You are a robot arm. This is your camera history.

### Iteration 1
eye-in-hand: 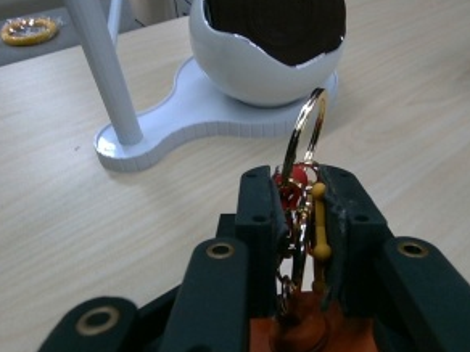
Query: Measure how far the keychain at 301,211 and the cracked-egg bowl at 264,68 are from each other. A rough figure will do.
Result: 7 inches
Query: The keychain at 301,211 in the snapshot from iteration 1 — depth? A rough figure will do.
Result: 4 inches

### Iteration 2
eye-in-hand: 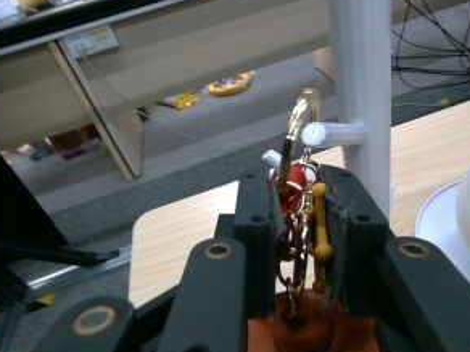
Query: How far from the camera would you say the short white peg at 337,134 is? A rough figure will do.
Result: 4 inches
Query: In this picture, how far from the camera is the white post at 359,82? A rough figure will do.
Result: 5 inches
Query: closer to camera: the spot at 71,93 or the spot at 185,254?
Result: The spot at 185,254
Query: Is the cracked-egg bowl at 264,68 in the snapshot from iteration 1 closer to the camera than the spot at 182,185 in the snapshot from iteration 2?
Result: Yes
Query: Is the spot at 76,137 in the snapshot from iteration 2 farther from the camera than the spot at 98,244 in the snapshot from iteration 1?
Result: Yes
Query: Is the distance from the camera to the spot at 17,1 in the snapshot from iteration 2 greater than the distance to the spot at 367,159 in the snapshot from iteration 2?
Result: Yes
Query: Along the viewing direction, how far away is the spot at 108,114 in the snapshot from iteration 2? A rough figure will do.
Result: 60 inches
